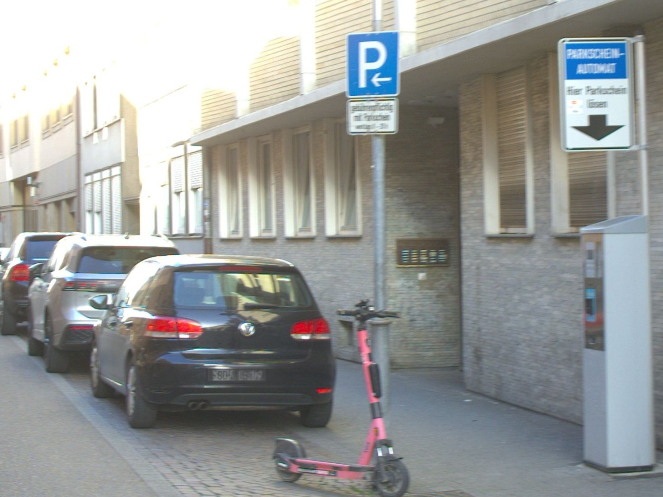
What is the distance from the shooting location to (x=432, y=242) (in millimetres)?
17878

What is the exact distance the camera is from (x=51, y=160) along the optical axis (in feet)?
173

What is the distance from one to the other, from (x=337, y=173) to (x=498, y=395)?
5.75 meters

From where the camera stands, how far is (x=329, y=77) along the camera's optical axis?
18072mm

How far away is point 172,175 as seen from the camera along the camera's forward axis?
30.4 meters

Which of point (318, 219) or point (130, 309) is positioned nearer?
point (130, 309)

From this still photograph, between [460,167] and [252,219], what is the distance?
6397 mm

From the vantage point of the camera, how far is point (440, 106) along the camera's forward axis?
57.7 ft

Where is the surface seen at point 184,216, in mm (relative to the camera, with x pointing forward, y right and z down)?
(30162, -2895, -625)

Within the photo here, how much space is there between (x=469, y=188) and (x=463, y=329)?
1.63m

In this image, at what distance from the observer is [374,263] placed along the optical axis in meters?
18.8

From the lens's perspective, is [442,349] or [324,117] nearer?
[442,349]

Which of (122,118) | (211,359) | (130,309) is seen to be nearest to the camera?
(211,359)

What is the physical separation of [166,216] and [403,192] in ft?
48.4

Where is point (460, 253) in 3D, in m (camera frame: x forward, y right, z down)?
(17.93, 1.50, 0.06)

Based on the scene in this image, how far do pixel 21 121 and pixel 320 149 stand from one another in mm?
41922

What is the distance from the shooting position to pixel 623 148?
10273mm

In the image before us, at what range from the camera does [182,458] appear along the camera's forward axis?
37.4 feet

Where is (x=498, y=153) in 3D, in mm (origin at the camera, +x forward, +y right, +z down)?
(14657, 1581, -897)

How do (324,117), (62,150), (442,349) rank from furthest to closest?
(62,150) > (324,117) > (442,349)

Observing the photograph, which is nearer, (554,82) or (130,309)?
(554,82)

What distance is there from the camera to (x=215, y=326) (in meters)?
12.5

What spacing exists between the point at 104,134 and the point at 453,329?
2417 centimetres
